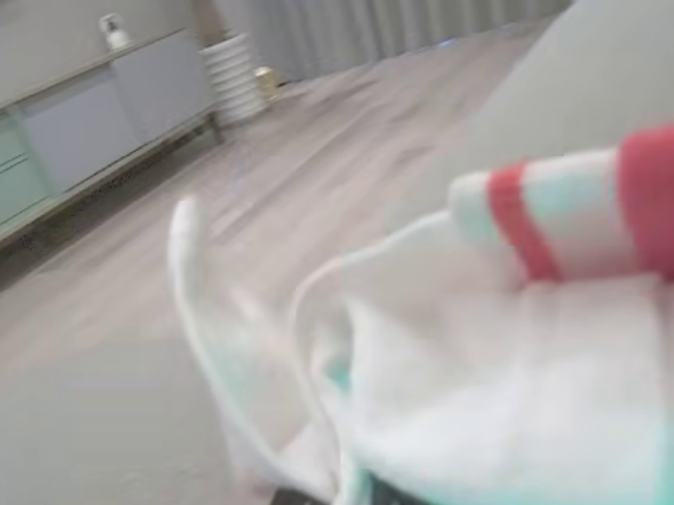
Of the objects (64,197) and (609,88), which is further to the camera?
(64,197)

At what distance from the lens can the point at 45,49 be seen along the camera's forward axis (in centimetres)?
292.3

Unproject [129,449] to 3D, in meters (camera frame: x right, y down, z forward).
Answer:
(-0.112, 0.104, 0.355)

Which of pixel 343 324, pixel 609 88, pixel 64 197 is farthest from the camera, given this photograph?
pixel 64 197

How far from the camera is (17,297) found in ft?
7.003

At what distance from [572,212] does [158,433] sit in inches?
12.88

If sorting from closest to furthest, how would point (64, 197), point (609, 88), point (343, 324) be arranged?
point (343, 324) < point (609, 88) < point (64, 197)

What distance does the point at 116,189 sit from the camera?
316.0 cm

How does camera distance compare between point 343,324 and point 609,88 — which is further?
point 609,88

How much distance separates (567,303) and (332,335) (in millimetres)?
31

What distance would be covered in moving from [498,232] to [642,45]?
0.829 m

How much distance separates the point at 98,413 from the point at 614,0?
101.6 centimetres

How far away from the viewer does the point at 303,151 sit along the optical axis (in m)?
2.611

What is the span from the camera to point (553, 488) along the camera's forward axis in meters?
0.068

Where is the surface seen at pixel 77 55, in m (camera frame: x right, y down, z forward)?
(-1.068, -0.794, 3.056)

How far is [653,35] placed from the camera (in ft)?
2.722

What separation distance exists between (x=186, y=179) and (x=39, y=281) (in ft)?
2.689

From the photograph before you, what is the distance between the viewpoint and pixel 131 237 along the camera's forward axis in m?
2.325

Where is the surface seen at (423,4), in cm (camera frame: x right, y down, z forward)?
(42.8, -119.7, 372.3)

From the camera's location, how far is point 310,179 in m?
2.250

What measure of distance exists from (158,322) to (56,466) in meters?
1.231

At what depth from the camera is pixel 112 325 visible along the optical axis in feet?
5.420
